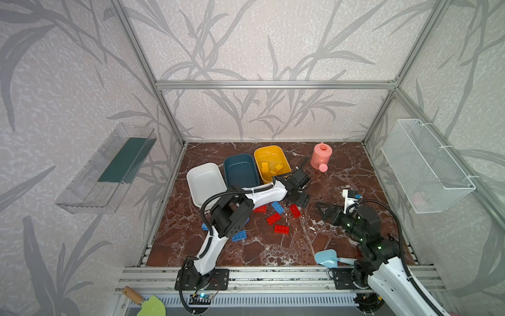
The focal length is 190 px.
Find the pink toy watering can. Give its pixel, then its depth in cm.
(322, 151), 102.2 cm
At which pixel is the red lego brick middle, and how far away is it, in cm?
(276, 217), 89.6 cm
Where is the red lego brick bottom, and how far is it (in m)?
(282, 229), 0.859 m
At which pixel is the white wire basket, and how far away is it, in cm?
(429, 184), 77.8 cm
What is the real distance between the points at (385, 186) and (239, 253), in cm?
85.1
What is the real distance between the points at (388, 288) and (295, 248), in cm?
34.6
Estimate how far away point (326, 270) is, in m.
0.78
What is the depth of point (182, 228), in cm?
88.4
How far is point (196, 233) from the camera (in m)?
0.87
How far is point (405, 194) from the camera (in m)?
0.77
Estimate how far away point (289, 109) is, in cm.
110.1
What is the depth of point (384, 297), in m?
0.58
